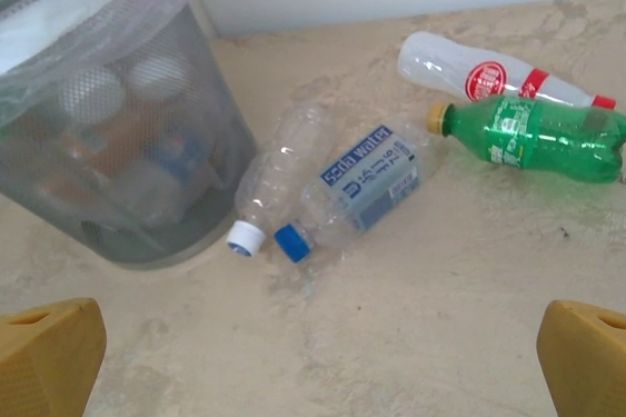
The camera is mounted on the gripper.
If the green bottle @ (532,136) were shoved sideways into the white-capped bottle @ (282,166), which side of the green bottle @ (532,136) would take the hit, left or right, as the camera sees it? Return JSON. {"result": "left"}
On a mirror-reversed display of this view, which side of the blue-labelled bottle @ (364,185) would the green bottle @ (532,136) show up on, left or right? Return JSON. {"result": "left"}
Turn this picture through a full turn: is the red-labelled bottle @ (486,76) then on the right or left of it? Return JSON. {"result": "right"}
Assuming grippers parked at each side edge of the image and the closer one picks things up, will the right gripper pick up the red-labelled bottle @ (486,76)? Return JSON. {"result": "yes"}
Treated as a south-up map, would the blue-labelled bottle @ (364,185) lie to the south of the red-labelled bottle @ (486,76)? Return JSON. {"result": "no"}
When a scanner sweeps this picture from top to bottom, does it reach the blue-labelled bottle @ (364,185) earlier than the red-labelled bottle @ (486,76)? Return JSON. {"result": "no"}
